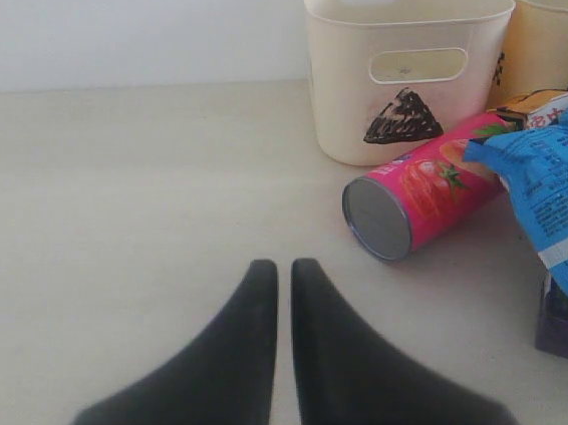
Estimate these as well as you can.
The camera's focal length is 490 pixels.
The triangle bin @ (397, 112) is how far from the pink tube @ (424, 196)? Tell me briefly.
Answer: About 12 centimetres, straight-line.
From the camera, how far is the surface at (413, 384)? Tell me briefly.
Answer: Its depth is about 7 centimetres.
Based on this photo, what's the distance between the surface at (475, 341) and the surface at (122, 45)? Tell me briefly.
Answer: About 55 centimetres apart.
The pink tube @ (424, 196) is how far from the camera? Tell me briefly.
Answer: Its depth is about 35 centimetres.
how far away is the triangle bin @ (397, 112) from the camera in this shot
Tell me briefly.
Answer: I'd say 44 centimetres.
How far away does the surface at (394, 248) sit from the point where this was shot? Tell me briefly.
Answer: I'd estimate 37 centimetres.
